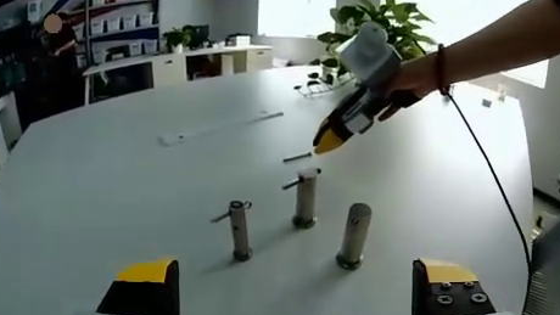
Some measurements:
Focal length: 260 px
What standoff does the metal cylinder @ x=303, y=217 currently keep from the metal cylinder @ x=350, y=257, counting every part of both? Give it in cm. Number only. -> 5.4
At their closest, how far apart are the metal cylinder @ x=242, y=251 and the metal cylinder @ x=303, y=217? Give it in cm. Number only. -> 6.3
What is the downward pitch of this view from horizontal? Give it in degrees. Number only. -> 27
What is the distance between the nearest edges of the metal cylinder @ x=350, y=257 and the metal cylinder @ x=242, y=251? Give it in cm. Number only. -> 7.9
